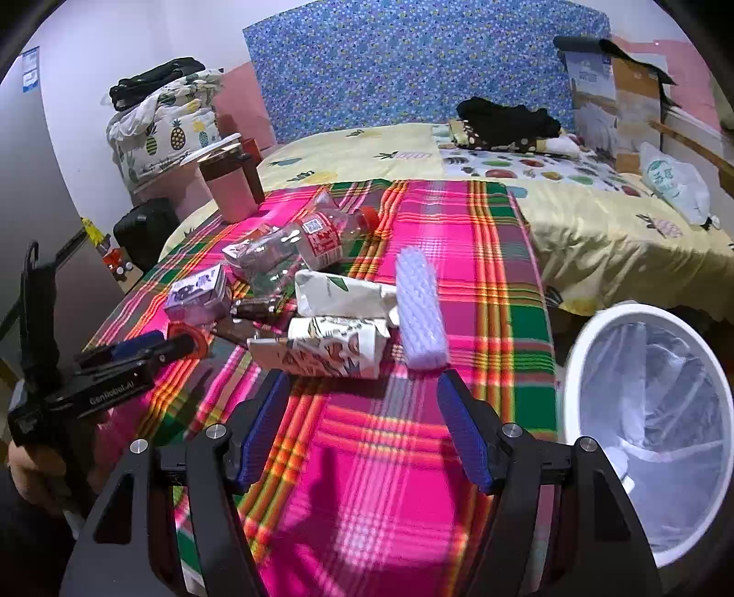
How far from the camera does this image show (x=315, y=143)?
1195mm

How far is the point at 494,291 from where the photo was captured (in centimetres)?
23.4

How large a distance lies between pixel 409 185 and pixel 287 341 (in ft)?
1.190

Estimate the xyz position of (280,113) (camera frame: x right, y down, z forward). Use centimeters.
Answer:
(-44.3, -106.9, 127.1)

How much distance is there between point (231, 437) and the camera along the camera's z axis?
0.240 ft

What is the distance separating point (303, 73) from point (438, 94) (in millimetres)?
699

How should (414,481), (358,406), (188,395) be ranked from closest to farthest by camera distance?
(414,481) < (358,406) < (188,395)

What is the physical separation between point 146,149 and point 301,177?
2.389 feet

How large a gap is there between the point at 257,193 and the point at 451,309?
37.4 cm

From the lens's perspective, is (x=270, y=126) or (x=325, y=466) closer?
(x=325, y=466)

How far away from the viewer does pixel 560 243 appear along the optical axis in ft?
1.466

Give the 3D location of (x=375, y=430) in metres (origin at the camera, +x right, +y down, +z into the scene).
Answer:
(0.010, 0.079, 0.166)

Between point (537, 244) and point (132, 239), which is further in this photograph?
point (132, 239)

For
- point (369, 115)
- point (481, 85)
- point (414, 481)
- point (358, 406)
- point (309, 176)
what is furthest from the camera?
point (369, 115)

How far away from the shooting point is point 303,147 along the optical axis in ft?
3.865

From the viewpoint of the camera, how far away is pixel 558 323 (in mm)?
576

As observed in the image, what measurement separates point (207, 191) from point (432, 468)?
4.008 feet

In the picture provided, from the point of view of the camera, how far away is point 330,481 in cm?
14.4

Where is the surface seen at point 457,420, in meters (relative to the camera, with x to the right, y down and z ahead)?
(0.036, 0.042, 0.092)

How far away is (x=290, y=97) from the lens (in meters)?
1.195

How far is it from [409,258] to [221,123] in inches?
69.74

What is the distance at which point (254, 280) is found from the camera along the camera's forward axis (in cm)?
27.5

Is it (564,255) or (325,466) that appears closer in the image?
(325,466)
